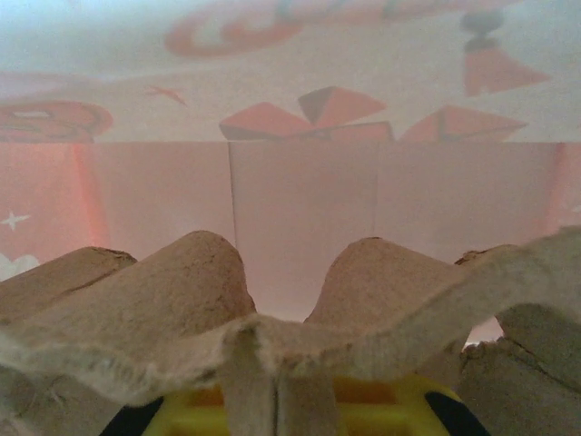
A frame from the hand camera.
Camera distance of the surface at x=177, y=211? 0.169 m
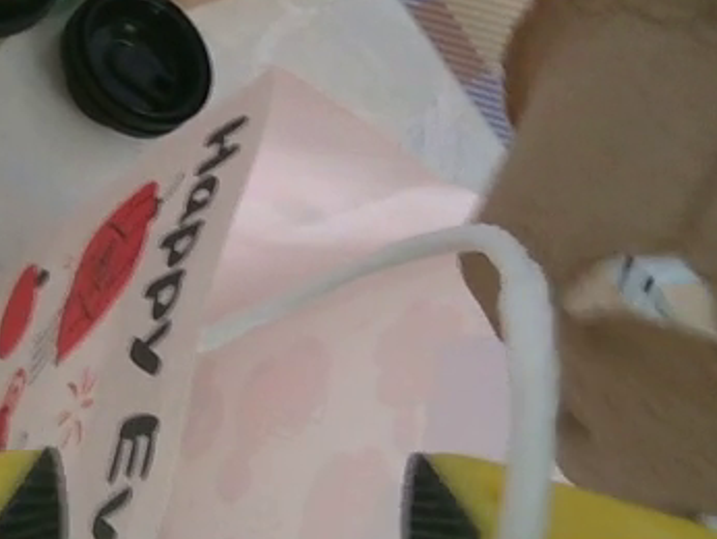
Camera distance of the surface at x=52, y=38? 0.439 m
